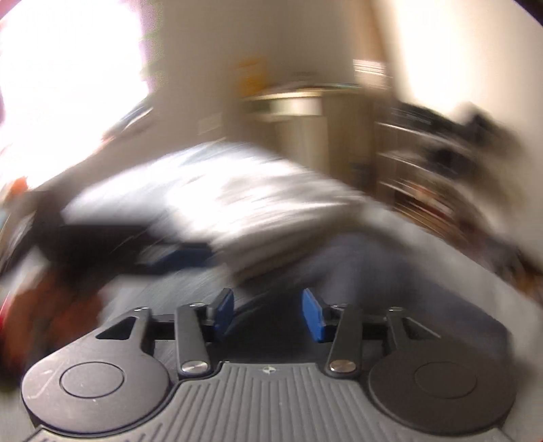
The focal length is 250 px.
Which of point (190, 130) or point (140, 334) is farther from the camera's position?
point (190, 130)

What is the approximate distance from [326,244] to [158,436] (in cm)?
31.5

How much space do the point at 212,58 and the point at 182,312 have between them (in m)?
2.087

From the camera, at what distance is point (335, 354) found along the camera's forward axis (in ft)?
0.196

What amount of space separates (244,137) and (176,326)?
2.101 m

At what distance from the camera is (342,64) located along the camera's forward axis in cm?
140.9

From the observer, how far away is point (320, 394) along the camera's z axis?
4.6 centimetres

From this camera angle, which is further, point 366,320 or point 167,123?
point 167,123

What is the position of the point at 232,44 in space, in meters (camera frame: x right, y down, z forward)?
(-0.290, -1.500, 1.608)

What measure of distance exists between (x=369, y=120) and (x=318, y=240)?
1319 mm

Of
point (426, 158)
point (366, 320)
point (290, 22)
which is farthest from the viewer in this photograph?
point (290, 22)

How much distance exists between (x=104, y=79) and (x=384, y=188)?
225.3 cm

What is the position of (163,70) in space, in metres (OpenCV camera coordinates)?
(-0.788, -1.199, 1.479)

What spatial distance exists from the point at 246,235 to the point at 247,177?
0.523ft

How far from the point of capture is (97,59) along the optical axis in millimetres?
1330

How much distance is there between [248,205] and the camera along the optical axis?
341 mm

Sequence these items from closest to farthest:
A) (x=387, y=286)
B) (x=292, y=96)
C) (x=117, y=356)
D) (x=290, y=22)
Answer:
(x=117, y=356)
(x=387, y=286)
(x=292, y=96)
(x=290, y=22)

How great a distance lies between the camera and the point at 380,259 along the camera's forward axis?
280 millimetres

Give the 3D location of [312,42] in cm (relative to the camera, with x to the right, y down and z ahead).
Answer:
(32.9, -145.3, 152.5)

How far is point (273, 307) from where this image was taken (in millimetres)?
238

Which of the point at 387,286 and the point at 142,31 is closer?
the point at 387,286

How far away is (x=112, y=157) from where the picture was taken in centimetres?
155.6

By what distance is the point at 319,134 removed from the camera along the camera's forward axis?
4.272ft
